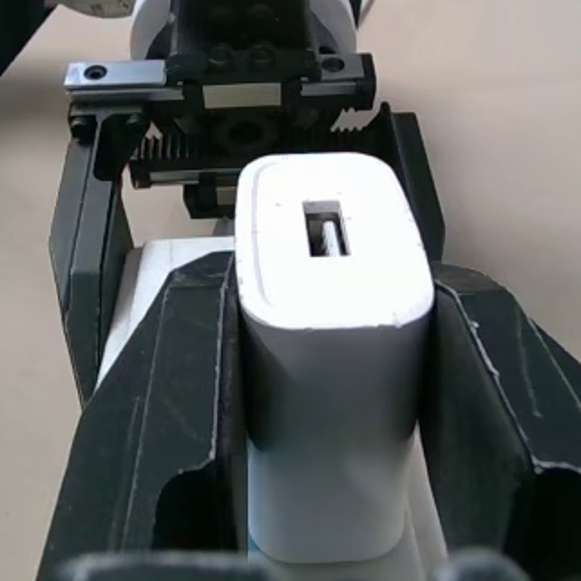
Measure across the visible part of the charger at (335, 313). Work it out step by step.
True size ≈ 5.5 cm
Edge pixels: (328, 155), (348, 560)
Apparent size = √((348 - 328)² + (560 - 155)²) = 405 px
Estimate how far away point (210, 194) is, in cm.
18.8
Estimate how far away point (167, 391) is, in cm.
6.5
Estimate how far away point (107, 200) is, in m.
0.149
